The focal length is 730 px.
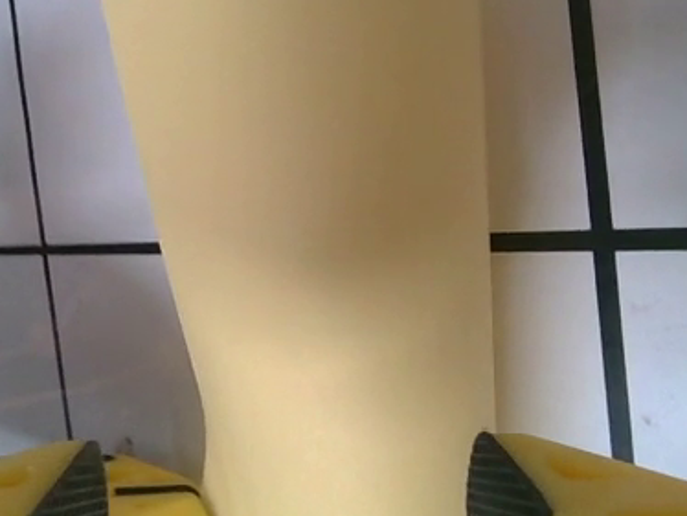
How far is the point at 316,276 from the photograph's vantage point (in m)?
0.13

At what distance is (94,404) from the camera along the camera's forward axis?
25.4cm

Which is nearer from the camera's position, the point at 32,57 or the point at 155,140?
the point at 155,140

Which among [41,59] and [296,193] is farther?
[41,59]

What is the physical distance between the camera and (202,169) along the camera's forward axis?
0.13 m

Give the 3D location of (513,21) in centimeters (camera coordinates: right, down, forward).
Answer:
(3.2, -4.5, 13.9)

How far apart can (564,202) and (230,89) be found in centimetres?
6.6

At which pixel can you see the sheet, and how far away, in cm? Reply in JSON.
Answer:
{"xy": [327, 219], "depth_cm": 12.9}

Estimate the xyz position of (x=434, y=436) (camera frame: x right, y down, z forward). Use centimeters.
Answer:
(1.7, 3.5, 14.7)

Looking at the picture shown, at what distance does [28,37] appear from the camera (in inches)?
9.57

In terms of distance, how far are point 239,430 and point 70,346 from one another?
125mm

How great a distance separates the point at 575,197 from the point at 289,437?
0.242ft

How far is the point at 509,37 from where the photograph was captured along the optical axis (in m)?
0.14

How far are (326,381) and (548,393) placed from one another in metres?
0.04

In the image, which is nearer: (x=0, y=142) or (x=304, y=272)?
(x=304, y=272)

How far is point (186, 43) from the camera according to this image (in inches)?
4.79

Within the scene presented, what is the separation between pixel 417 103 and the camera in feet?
0.41

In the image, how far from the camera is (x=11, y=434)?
29.8 centimetres
